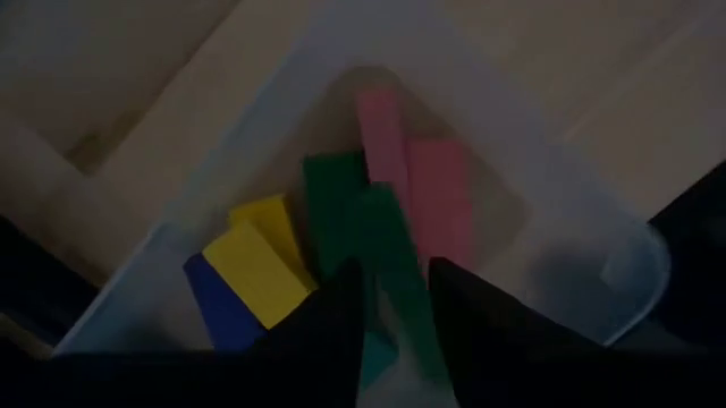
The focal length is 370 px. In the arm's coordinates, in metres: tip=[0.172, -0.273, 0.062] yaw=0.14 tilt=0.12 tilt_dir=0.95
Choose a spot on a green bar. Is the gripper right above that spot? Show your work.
Green bar: pixel (390, 266)
Where the gripper would land: (384, 232)
Error right in the image ~ 0.003 m
Error up in the image ~ -0.016 m
Image right, in the arm's axes = (cos(yaw), sin(yaw)) = (cos(0.14), sin(0.14)) = (0.990, 0.140)
Image up, in the arm's axes = (-sin(yaw), cos(yaw)) = (-0.140, 0.990)
Move = error right * image right + error up * image up = 0.003 * (0.990, 0.140) + (-0.016) * (-0.140, 0.990) = (0.005, -0.015) m
Goal = tip + move = (0.172, -0.273) + (0.005, -0.015) = (0.177, -0.288) m
Length of the move = sqrt(0.005**2 + (-0.015)**2) = 0.016 m
Lined up (within 0.02 m)? 0.016 < 0.02, so yes
